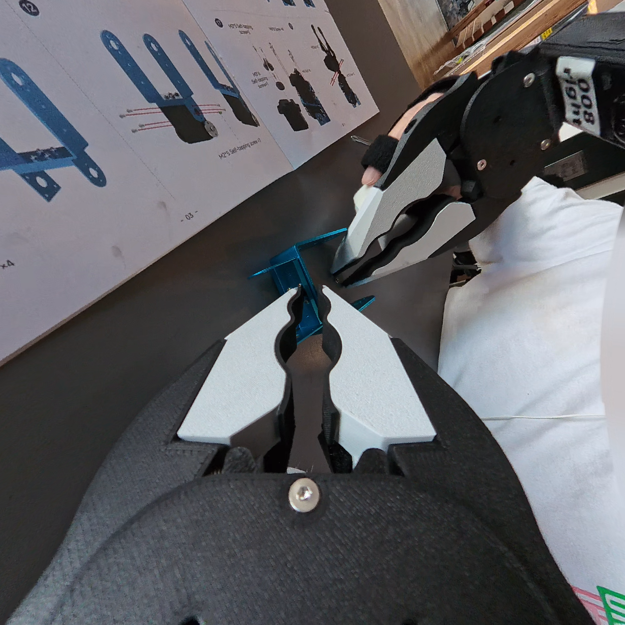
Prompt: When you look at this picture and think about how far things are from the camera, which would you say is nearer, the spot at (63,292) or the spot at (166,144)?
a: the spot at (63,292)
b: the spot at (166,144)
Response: a

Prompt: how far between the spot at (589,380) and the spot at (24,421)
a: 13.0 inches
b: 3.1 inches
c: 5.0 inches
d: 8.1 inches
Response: a

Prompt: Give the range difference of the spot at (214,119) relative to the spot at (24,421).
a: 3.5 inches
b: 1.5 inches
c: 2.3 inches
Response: c

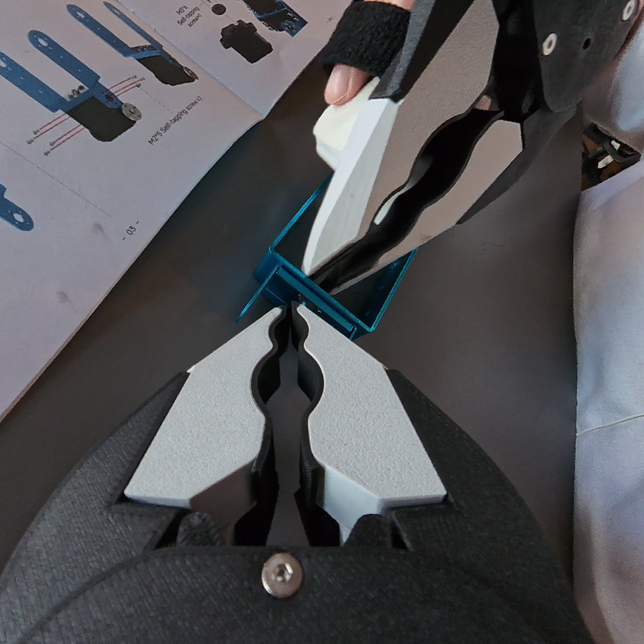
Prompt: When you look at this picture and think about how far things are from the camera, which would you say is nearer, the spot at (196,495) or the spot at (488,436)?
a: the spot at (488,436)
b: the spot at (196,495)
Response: b

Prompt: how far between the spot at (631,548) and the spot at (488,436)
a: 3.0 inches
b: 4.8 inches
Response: a

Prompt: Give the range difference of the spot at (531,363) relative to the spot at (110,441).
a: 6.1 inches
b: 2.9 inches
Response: a

